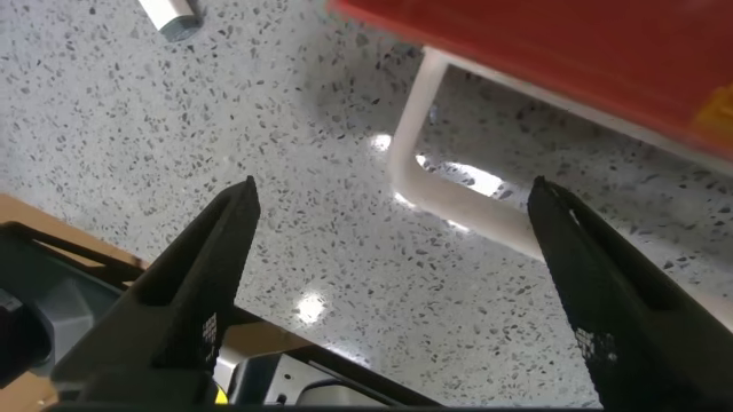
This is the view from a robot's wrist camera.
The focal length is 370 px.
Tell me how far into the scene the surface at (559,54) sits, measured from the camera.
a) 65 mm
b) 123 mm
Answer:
b
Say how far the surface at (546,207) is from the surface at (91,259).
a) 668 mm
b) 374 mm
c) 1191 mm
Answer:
b
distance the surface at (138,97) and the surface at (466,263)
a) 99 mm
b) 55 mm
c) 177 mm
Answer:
c
